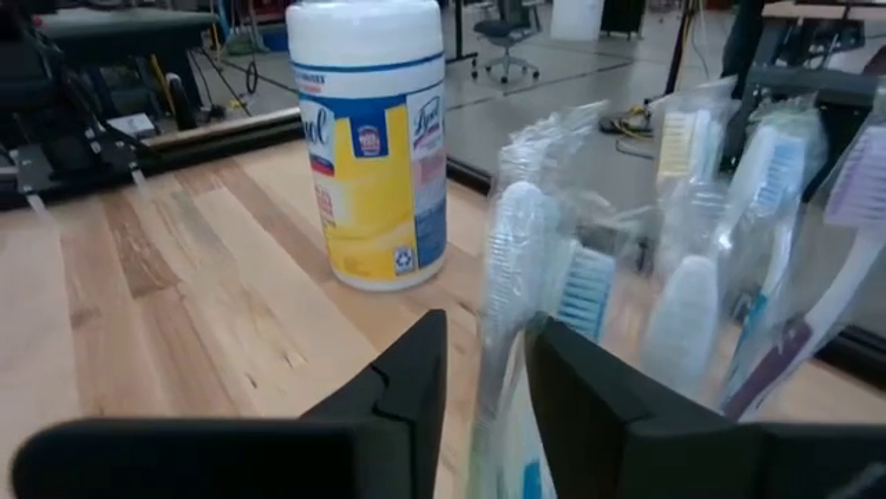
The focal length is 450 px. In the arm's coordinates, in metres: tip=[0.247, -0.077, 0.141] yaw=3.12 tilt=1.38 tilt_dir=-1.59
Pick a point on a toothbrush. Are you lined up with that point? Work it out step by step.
Toothbrush: at (856, 203)
Spot straight below the gripper: (486, 327)
Error right in the picture: about 0.108 m
Error up in the picture: about 0.034 m
Picture right, in the arm's axes = (cos(yaw), sin(yaw)) = (cos(3.12), sin(3.12)) = (-1.000, 0.022)
Picture up, in the arm's axes = (-sin(yaw), cos(yaw)) = (-0.022, -1.000)
Move = error right * picture right + error up * picture up = 0.108 * (-1.000, 0.022) + 0.034 * (-0.022, -1.000) = (-0.109, -0.032) m
New position = tip + move = (0.247, -0.077) + (-0.109, -0.032) = (0.138, -0.109) m
Length of the move = sqrt((-0.109)^2 + (-0.032)^2) = 0.114 m
Lined up (within 0.02 m)? 0.114 >= 0.02, so no
